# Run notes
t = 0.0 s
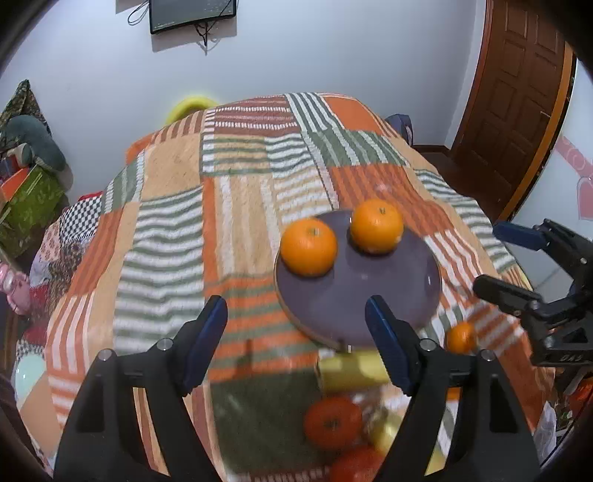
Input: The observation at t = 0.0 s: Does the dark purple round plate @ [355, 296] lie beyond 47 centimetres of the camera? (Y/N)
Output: N
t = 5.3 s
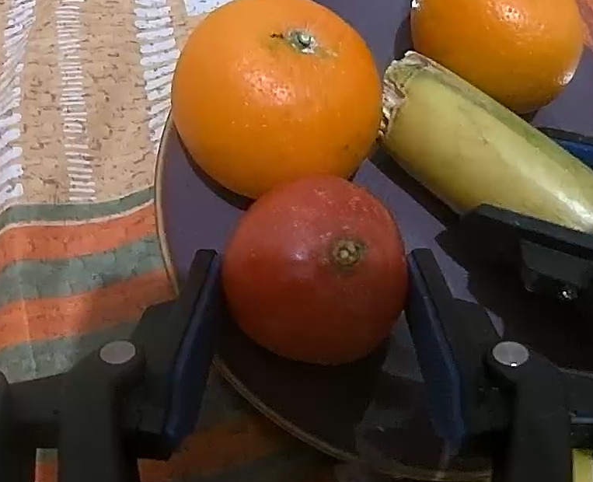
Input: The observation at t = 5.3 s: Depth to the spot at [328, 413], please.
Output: 12.4 centimetres
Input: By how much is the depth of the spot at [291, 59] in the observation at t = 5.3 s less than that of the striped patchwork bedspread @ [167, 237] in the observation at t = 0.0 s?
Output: 17.6 centimetres
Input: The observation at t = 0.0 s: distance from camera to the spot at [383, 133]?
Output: 49.3 centimetres
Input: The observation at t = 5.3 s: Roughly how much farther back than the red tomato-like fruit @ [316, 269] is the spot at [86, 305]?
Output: 3.3 centimetres
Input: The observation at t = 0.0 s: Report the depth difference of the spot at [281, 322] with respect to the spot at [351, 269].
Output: -4.6 centimetres
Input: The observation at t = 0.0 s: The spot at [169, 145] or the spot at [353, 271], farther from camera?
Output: The spot at [169, 145]
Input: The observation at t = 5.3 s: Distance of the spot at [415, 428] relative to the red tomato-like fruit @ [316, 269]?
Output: 6.1 centimetres
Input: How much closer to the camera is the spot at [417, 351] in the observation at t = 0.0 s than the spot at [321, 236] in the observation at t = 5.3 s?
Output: 3.4 centimetres
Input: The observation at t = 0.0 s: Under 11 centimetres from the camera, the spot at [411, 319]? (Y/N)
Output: N
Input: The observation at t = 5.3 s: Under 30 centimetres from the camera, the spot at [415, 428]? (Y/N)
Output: Y
